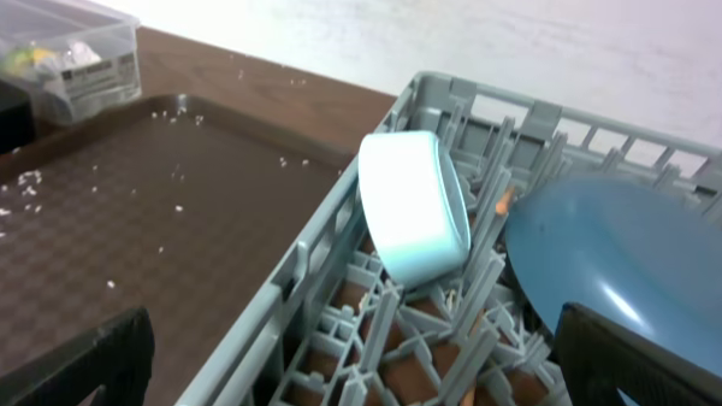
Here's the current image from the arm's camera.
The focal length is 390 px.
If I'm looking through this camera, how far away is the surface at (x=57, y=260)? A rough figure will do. 29 cm
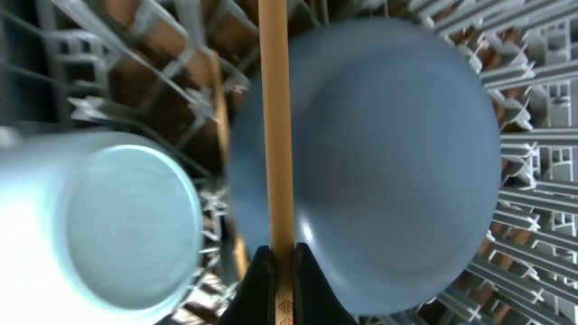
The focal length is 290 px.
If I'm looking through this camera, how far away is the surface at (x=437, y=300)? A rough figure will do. 30 cm
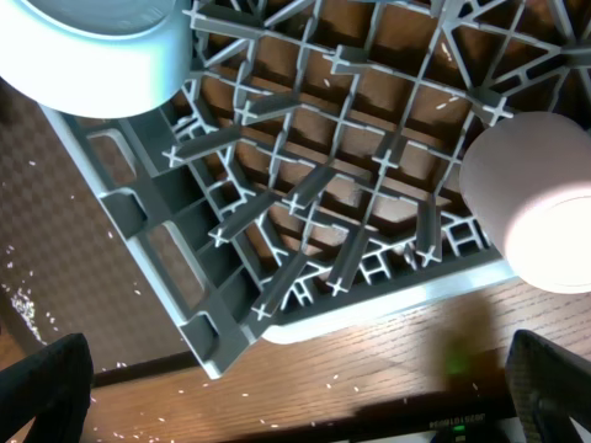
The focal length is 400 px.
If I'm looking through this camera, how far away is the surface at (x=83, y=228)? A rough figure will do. 39 cm
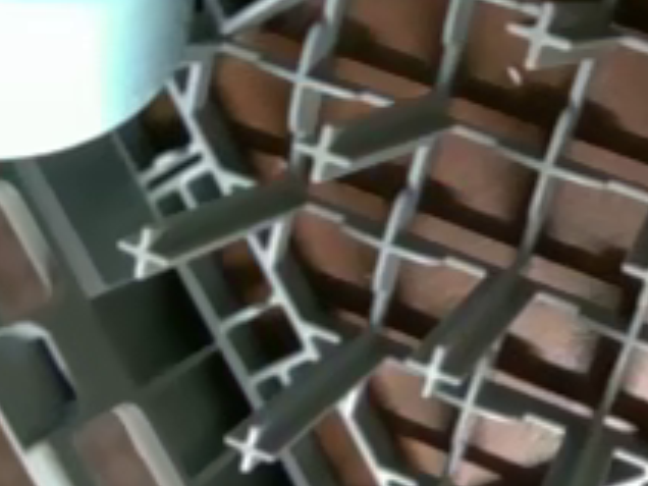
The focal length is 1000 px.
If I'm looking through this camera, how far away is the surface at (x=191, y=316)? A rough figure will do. 33 cm
